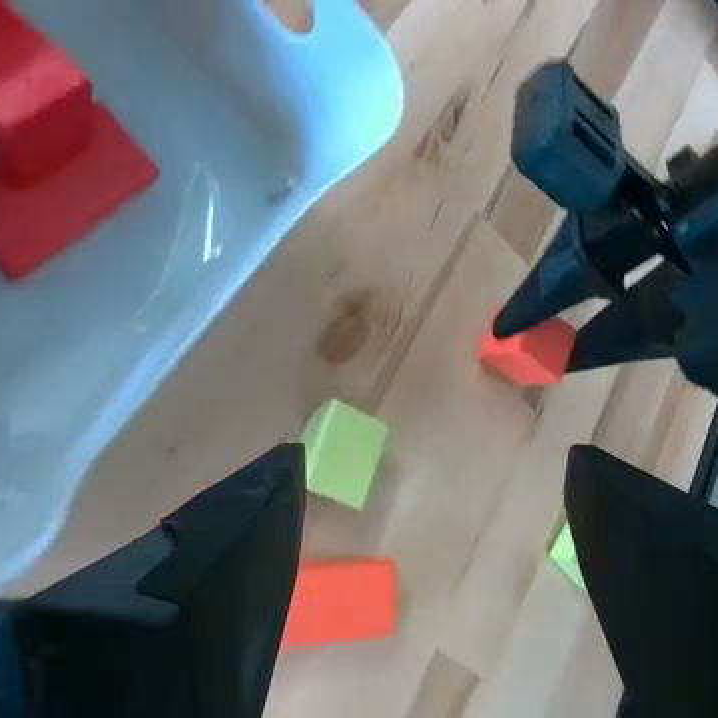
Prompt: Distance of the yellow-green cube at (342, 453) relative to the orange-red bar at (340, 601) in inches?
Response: 2.2 in

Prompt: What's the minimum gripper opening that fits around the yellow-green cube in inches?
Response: 1.3 in

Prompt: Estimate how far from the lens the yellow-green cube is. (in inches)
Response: 10.1 in

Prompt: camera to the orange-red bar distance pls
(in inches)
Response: 9.9 in

